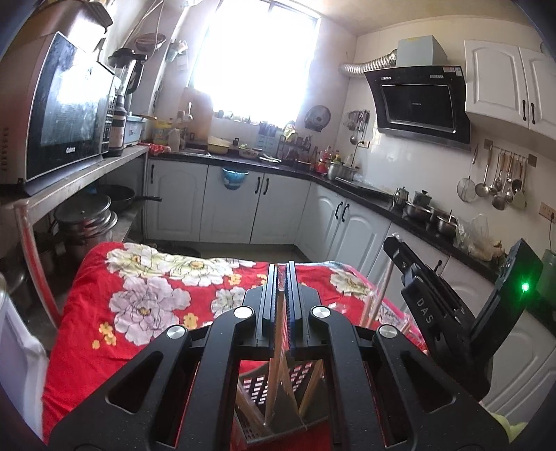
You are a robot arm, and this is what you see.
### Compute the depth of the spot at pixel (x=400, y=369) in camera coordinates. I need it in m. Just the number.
0.046

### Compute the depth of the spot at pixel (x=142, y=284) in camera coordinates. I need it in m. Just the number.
0.366

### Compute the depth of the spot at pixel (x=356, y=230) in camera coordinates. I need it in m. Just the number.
1.291

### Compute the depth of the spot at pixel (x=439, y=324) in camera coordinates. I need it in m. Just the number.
0.105

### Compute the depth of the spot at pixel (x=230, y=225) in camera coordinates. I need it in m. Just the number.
1.617

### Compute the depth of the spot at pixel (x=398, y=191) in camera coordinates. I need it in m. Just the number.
1.242

